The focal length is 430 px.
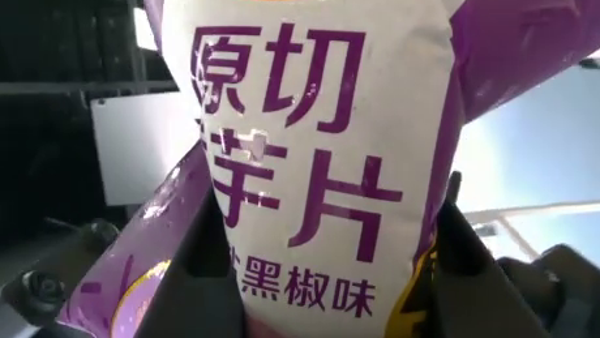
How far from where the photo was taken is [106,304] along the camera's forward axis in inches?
4.46

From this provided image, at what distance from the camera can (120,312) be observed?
0.11 meters

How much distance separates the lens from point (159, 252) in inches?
4.22

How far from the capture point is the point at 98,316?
0.379 ft
